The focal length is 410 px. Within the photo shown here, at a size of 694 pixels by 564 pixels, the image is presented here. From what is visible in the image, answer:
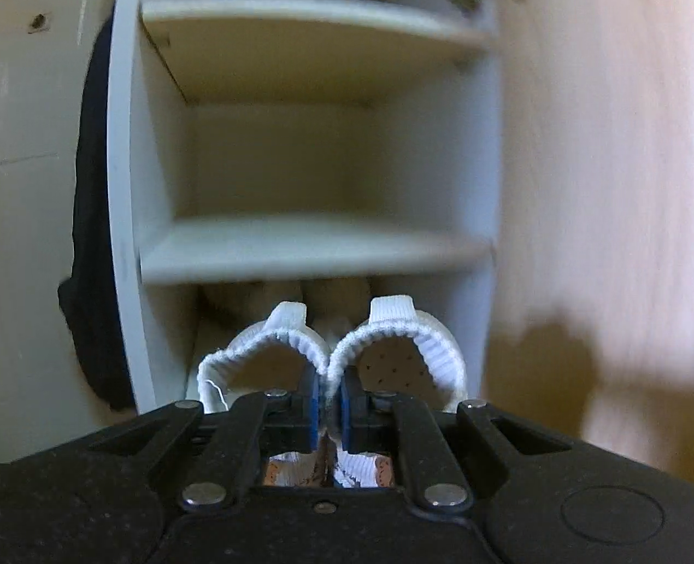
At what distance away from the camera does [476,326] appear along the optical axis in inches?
13.79

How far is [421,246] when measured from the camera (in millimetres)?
300

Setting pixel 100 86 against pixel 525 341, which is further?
pixel 100 86

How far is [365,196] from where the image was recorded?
58.4 centimetres

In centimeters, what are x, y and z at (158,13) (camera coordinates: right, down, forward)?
(-11.3, -16.6, 18.8)

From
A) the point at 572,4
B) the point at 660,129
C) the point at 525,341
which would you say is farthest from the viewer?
the point at 525,341

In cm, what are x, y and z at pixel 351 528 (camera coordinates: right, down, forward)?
(0.1, 3.5, 5.1)

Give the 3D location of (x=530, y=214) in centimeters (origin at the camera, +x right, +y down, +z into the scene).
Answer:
(13.3, -4.9, 27.0)

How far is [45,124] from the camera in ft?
2.449

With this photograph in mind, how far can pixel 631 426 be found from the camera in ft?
0.617

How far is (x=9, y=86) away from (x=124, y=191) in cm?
98.9

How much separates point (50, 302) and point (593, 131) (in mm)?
1138

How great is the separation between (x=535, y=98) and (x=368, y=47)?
13.5 centimetres

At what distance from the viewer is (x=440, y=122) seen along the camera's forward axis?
373 mm

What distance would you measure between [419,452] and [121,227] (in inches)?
8.47

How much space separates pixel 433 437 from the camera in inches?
2.93

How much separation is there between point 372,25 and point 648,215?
0.687ft

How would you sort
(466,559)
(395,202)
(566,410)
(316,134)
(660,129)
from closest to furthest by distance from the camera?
(466,559)
(660,129)
(566,410)
(395,202)
(316,134)

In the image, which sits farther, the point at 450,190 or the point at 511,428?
the point at 450,190

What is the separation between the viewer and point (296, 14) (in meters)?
0.217

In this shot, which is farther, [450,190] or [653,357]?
[450,190]

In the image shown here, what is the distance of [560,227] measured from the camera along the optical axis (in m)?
0.242

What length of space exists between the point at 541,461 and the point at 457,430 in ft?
0.079
